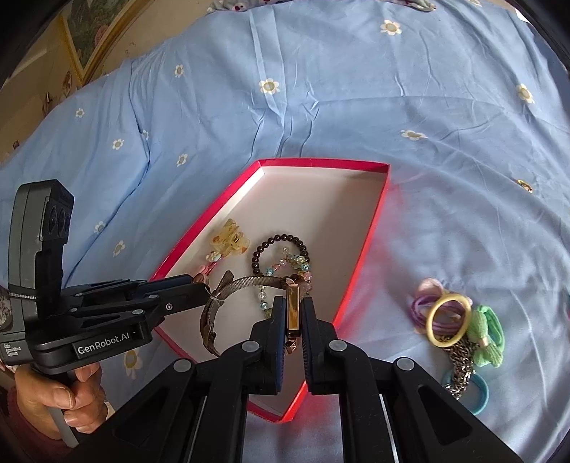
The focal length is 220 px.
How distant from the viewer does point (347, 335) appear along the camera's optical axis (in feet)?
0.495

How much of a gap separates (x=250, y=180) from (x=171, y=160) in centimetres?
42.9

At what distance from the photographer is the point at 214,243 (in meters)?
0.244

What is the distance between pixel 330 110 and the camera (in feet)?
1.347

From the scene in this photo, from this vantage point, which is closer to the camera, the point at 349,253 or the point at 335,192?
the point at 349,253

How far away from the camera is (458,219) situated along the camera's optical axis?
0.183m

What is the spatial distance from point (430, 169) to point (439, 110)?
19.3 centimetres

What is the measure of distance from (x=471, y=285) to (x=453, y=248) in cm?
4.3

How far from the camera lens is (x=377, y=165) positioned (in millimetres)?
256

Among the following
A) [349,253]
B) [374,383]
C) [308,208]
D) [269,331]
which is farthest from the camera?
[308,208]

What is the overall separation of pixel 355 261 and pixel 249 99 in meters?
0.458

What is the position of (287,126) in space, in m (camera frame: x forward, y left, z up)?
(0.455, -0.004, 0.234)

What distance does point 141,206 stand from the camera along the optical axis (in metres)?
0.503

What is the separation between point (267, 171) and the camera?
1.172 ft

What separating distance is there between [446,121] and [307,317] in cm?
41.9

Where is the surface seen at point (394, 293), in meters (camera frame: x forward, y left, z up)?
(0.162, -0.091, -0.051)

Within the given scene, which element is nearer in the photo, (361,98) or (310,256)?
(310,256)

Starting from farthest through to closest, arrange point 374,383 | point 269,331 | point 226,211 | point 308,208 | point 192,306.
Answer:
point 226,211 → point 308,208 → point 192,306 → point 269,331 → point 374,383

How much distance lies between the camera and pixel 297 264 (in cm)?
21.2

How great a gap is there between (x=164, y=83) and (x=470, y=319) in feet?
2.841

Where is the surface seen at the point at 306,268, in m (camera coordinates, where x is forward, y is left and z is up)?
(0.199, -0.020, -0.034)

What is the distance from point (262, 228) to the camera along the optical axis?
272 millimetres
